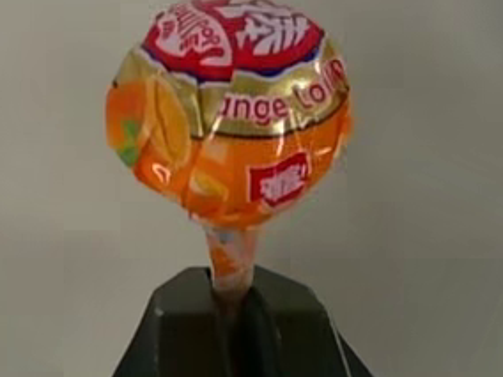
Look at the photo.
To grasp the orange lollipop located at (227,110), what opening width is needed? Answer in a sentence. My estimate is 0.027 meters.
